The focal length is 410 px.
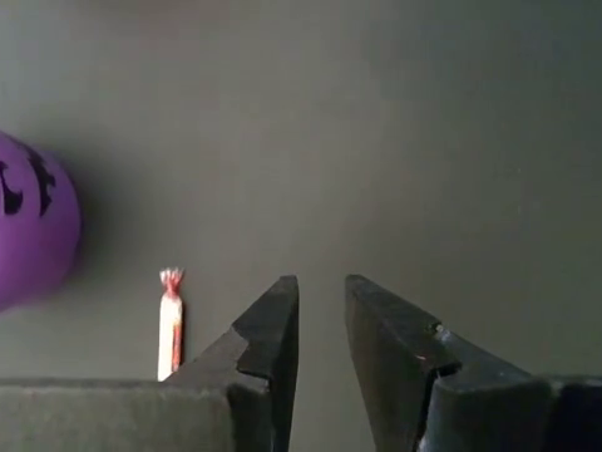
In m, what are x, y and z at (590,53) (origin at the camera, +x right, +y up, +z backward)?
(0.150, 0.090, -0.218)

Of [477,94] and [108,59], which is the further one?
[108,59]

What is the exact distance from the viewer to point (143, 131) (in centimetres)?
25.1

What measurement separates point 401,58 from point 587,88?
97mm

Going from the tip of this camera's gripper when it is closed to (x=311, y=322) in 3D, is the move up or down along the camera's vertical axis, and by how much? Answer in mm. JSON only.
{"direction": "down", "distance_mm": 35}

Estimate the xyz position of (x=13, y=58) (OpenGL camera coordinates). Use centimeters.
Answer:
(-19.4, 11.3, -26.4)

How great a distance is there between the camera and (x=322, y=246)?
0.774 feet

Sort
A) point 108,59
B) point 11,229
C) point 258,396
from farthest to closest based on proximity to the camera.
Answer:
point 108,59
point 11,229
point 258,396

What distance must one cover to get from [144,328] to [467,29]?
0.842 feet

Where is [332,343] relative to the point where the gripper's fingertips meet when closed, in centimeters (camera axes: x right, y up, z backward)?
(1.3, -4.7, -12.5)

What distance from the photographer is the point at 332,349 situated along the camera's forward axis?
0.771 feet

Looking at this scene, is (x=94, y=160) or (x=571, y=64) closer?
(x=571, y=64)

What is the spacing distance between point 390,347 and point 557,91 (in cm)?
21.1

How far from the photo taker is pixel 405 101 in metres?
0.230

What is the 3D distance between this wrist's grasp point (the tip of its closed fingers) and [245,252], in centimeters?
13.8

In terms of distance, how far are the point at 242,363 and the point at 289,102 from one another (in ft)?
0.659

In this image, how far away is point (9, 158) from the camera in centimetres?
20.2

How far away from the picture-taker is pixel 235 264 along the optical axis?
0.243 m

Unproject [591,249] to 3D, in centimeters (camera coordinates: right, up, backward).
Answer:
(15.2, -1.2, -21.7)

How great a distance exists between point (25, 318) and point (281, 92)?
0.224 meters

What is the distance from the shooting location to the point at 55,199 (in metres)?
0.230

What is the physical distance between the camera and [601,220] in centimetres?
21.7

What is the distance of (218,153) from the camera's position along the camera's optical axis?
0.802 ft

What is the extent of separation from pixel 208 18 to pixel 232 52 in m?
0.027

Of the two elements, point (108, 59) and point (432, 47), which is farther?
point (108, 59)

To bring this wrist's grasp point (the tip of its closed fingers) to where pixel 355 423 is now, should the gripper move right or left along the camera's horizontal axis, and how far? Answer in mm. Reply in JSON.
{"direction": "right", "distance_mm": 26}

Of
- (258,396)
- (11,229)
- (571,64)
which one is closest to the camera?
(258,396)
